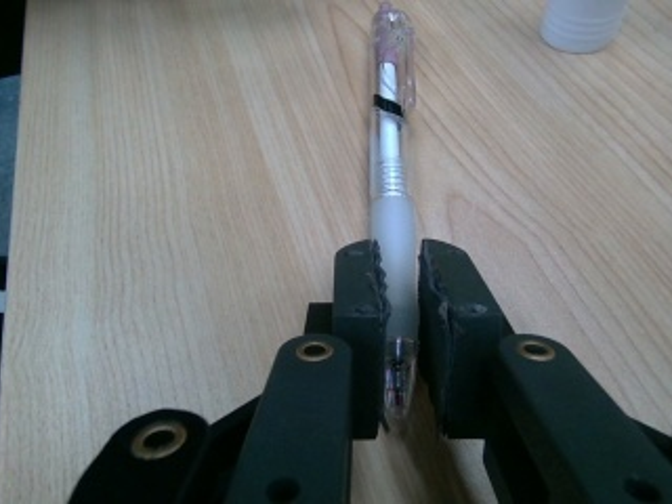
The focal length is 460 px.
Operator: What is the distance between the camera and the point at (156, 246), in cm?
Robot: 13.3 cm.
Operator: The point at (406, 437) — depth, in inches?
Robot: 3.8 in.
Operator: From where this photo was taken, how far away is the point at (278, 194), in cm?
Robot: 13.7 cm.
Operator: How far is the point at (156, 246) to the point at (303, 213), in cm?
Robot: 4.3 cm.
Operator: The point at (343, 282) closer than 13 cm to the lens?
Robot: Yep.
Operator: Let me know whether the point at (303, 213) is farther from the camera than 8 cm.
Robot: Yep.
